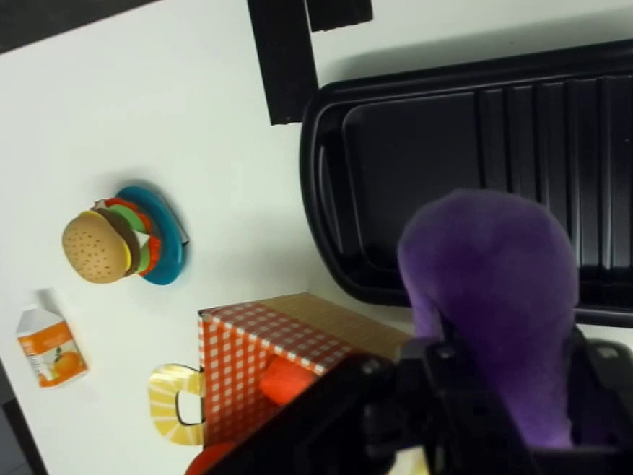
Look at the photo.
Query: The juice carton — real length? Measure in millimeters. Use a full sentence.
Result: End to end, the juice carton spans about 98mm.
Query: How far is the juice carton at [52, 346] from the teal plate at [172, 234]? Measure in millimeters. Use a full sentence.
Result: The distance from the juice carton to the teal plate is 289mm.
Query: quick check: the juice carton or the teal plate closer to cam? Use a full sentence.
Result: For the juice carton versus the teal plate, closer to the camera is the teal plate.
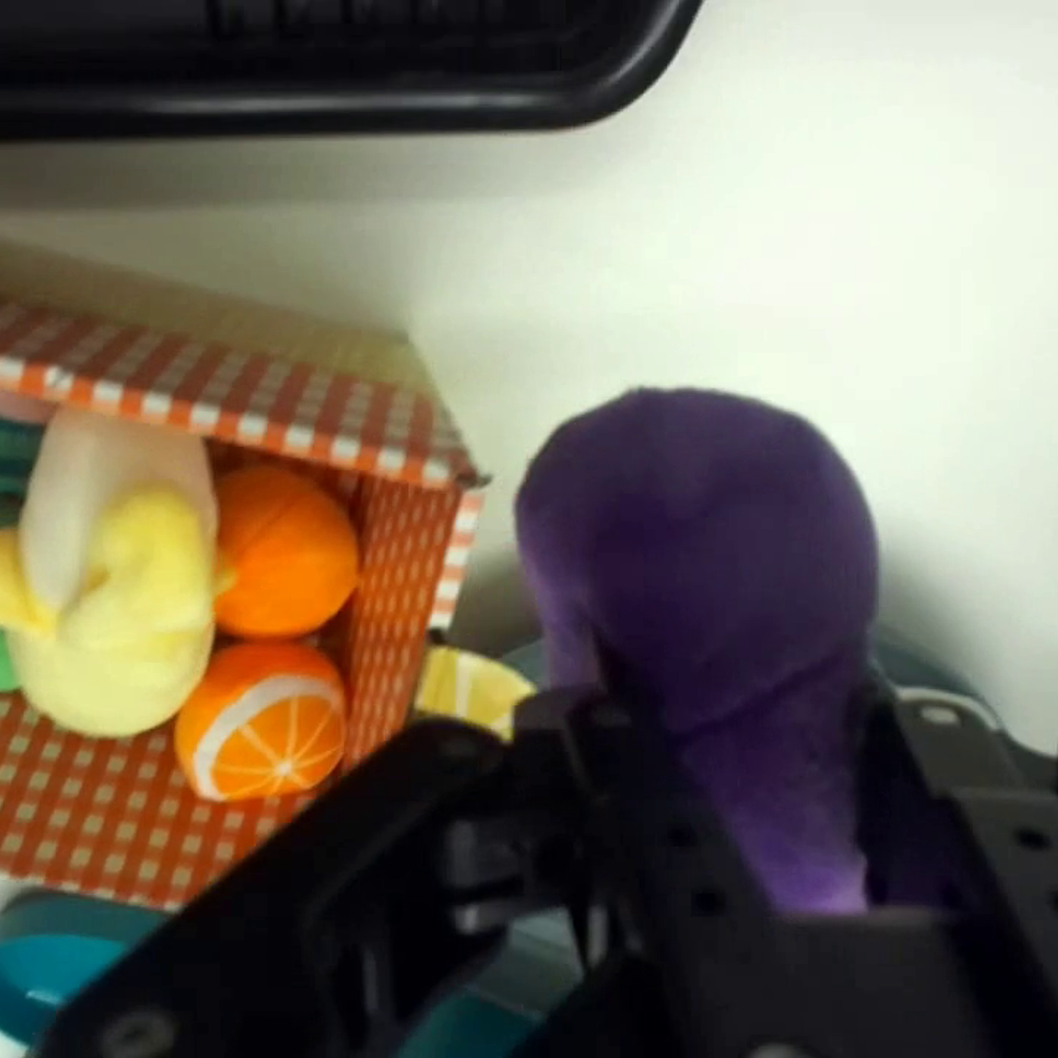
Query: How far is the round orange toy at [288, 553] from the yellow fruit slice at [472, 688]? Measure in millimeters. Use a full sentence.
Result: The distance from the round orange toy at [288, 553] to the yellow fruit slice is 85mm.
Query: quick check: the orange-slice toy at [262, 722] or the plush banana closer to cam? Use a full sentence.
Result: For the orange-slice toy at [262, 722] versus the plush banana, closer to the camera is the plush banana.
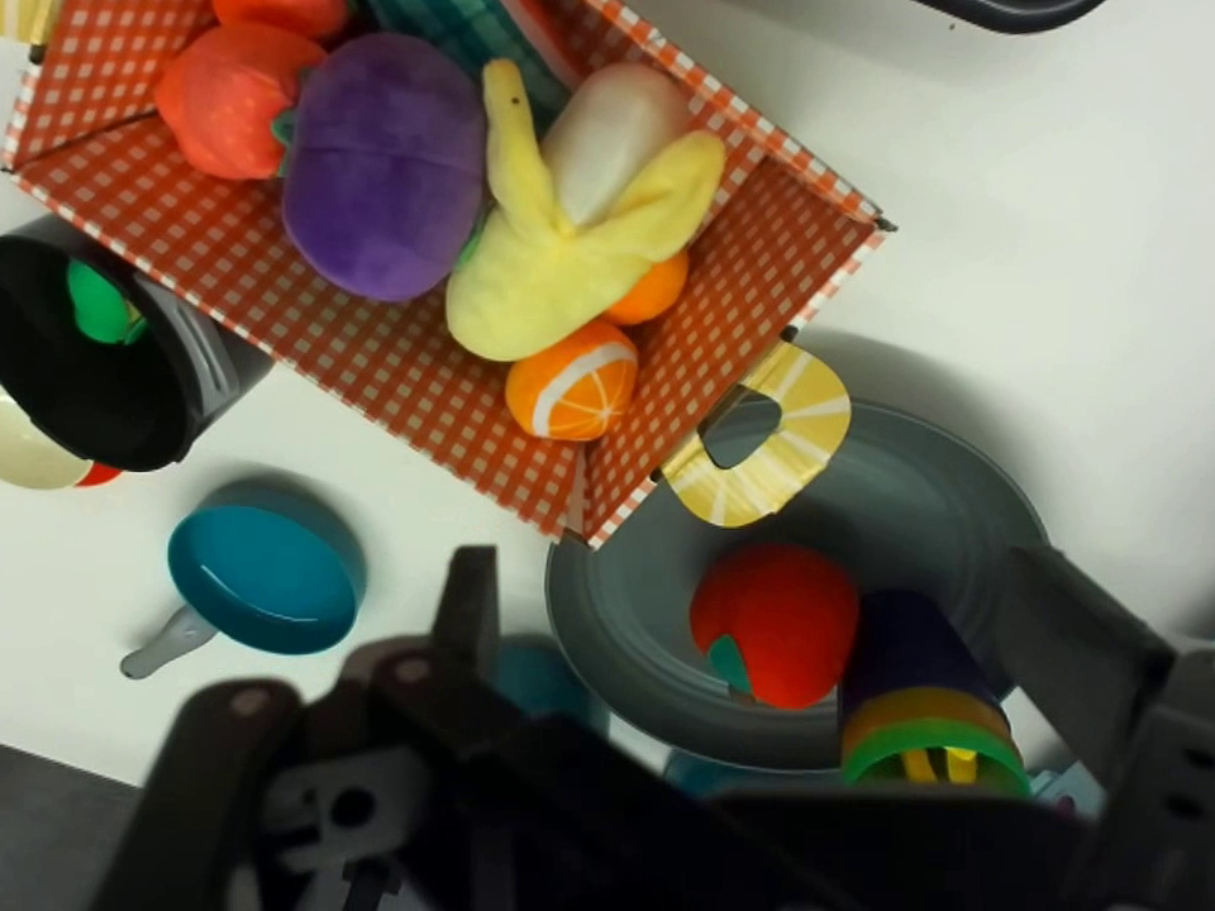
Query: How far is the purple plush eggplant at [384, 171] from the plate at [966, 494]? Measure in millimeters. Use a full sentence.
Result: The distance from the purple plush eggplant to the plate is 307mm.
Query: quick check: the plate or the yellow half-peeled banana closer to cam? Use a full sentence.
Result: For the plate versus the yellow half-peeled banana, closer to the camera is the yellow half-peeled banana.
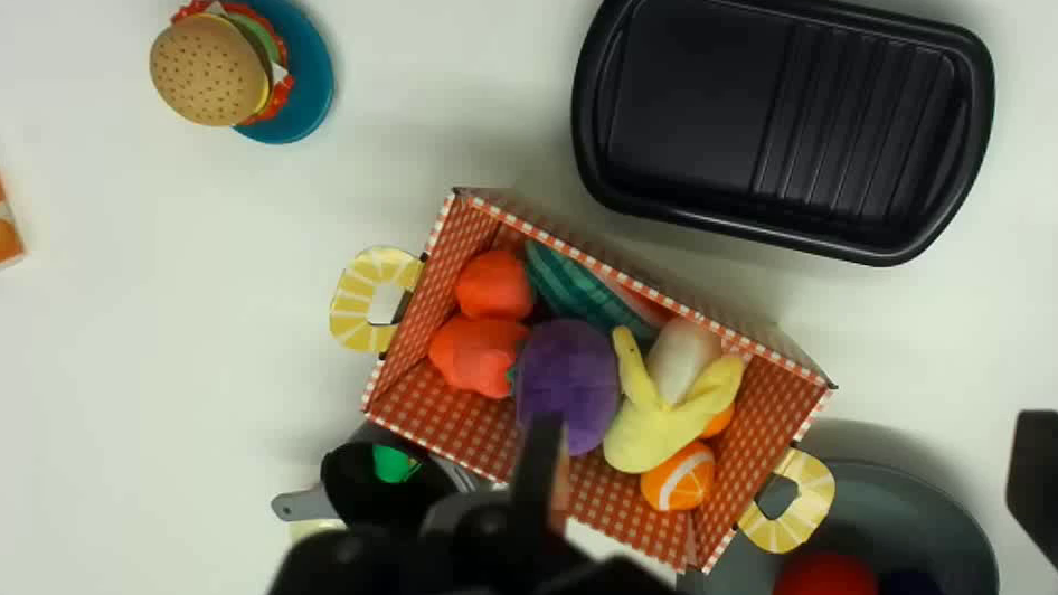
Query: How far is the orange slice-marked ball at [679, 477] from the red-and-white checkered box at [774, 404]? Measure in millimeters. Use a full sentence.
Result: The distance from the orange slice-marked ball to the red-and-white checkered box is 82mm.
